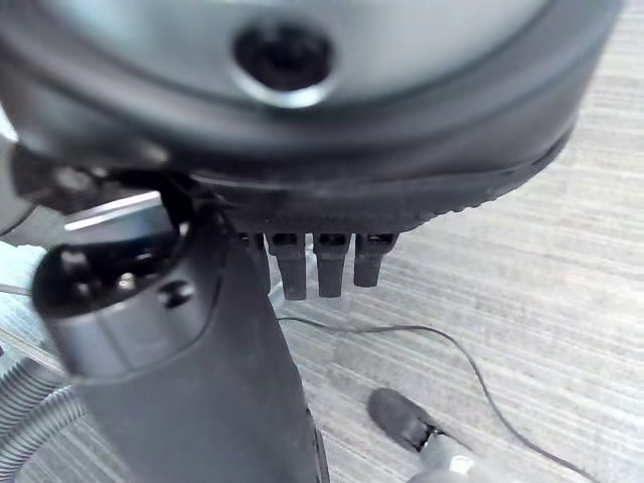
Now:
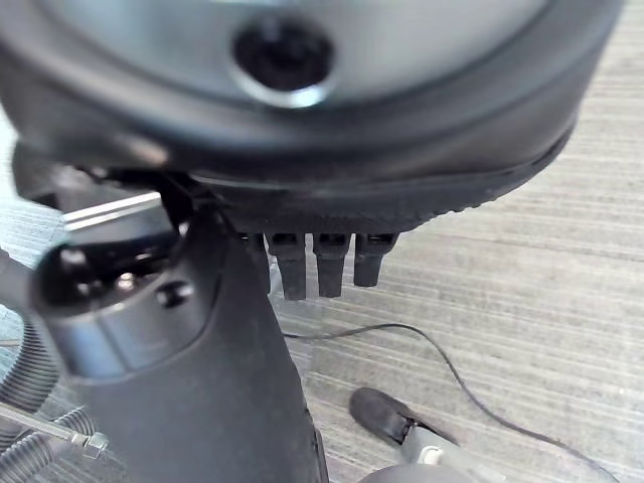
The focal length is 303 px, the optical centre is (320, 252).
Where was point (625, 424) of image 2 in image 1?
out of view
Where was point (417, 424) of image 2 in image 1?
[437, 431]
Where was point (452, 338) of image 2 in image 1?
[483, 350]
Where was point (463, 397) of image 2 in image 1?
[488, 412]
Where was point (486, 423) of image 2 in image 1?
[509, 441]
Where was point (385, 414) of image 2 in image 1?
[405, 417]
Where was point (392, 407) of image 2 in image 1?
[412, 411]
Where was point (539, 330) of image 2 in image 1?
[579, 354]
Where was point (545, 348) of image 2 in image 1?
[583, 374]
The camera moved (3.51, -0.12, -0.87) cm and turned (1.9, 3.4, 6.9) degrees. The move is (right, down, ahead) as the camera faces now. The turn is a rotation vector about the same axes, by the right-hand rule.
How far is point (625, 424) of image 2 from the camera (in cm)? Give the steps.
Same point in image 1: out of view, so can't triangulate
Depth by eye ≈ 46.1 cm
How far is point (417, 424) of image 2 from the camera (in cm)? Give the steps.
Same point in image 1: (437, 431)
Lens distortion: small
With the camera's turn undone = (437, 431) rotated by (-1.9, -3.4, -6.9) degrees = (440, 426)
Parallax in x = 440 - 417 = 23 px
Pixels from centre = 440 - 320 = 120 px
Depth = (focal length × move right - pixels from centre × move ahead) / parallax = (303 × 3.51 - 120 × (-0.87)) / 23 = (1063.53 - (-104.4)) / 23 = 1167.93 / 23 = 50.8 cm
